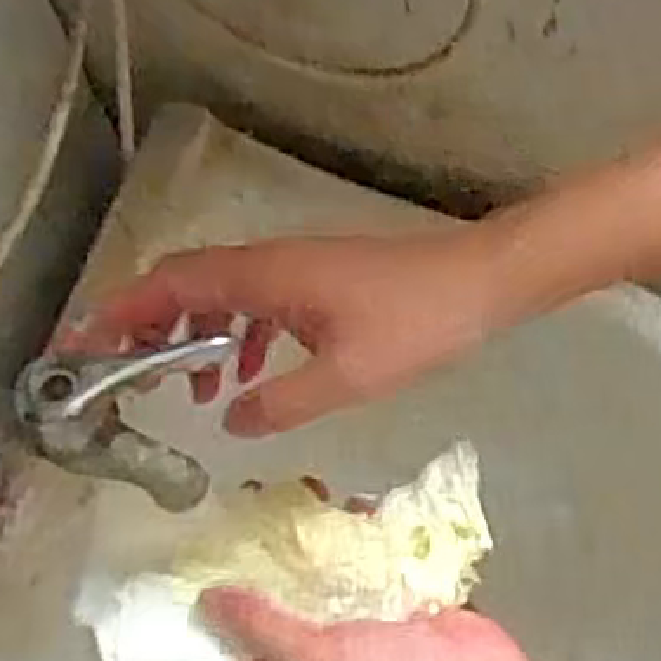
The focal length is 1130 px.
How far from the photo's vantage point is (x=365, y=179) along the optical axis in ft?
2.200

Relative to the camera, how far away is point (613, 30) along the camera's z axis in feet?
1.645

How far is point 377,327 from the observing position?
404 millimetres

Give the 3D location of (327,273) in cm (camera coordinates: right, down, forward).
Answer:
(0.0, -2.2, 42.4)

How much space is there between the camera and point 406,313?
1.333ft

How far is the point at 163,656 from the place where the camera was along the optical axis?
0.458 m

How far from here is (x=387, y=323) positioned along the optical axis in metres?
0.404

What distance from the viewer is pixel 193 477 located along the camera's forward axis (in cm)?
42.5

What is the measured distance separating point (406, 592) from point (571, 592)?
0.351 m

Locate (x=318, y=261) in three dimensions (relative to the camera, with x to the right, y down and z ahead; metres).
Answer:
(-0.004, -0.027, 0.433)

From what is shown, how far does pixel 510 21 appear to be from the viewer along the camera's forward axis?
52.1cm

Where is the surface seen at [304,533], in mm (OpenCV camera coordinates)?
(-9, 82, 479)

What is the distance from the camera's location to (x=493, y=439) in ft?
2.631

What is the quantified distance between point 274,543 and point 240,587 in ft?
0.088
